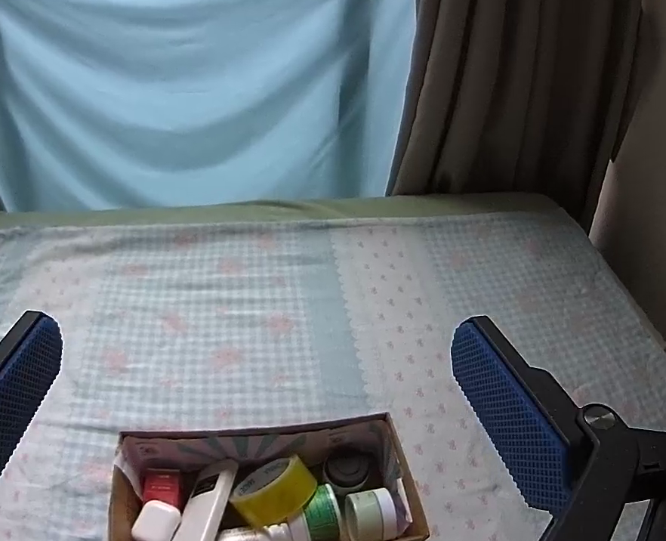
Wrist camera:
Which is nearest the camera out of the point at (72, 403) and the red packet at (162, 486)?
red packet at (162, 486)
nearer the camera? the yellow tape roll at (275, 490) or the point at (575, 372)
yellow tape roll at (275, 490)
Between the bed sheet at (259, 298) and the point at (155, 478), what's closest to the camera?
point at (155, 478)
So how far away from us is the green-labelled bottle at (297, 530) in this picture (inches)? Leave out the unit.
17.3
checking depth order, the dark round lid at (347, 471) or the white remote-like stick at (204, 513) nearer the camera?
white remote-like stick
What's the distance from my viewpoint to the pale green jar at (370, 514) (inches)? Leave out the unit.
17.8
